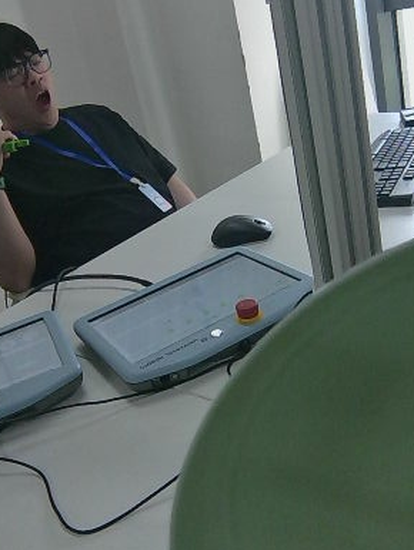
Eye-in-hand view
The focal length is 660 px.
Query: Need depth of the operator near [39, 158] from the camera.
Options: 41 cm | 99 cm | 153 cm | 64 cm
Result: 153 cm
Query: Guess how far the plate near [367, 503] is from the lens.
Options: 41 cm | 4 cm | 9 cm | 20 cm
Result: 20 cm
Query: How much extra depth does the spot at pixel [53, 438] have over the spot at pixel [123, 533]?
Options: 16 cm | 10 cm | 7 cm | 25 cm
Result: 16 cm
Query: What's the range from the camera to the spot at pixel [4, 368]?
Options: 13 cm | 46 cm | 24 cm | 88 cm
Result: 88 cm
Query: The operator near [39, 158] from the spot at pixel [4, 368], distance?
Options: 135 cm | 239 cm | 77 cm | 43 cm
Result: 77 cm
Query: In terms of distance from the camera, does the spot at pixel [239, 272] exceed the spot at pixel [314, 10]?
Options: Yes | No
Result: Yes
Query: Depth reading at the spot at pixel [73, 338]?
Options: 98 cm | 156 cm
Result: 98 cm
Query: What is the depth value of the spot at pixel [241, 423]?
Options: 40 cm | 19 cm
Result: 19 cm
